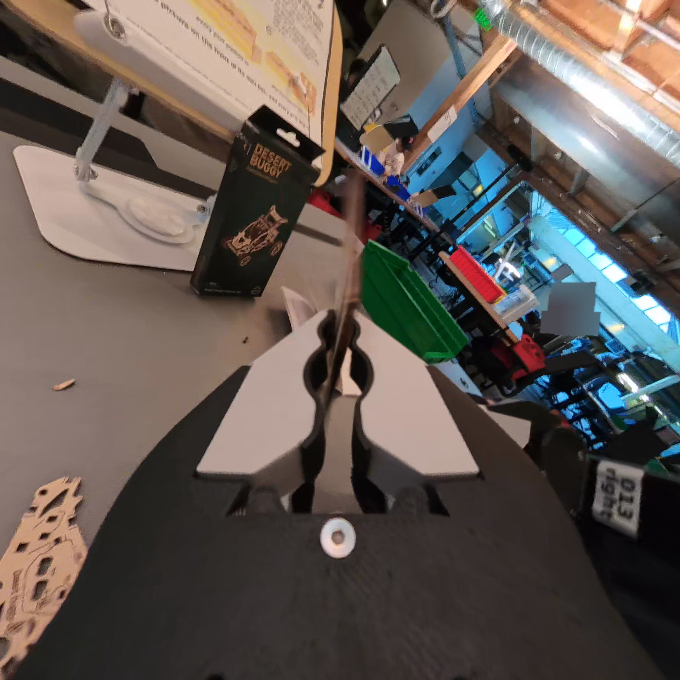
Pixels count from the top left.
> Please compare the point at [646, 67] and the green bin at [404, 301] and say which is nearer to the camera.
The green bin at [404, 301] is closer to the camera.
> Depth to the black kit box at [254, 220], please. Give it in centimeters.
Estimated at 31.8cm.
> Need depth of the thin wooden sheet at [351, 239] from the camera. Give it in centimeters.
Roughly 12.3cm.
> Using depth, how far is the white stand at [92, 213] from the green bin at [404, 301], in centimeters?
It comes to 49.1cm.
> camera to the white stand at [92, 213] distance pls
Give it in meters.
Somewhere near 0.304m.
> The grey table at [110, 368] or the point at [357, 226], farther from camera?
The farther one is the grey table at [110, 368].
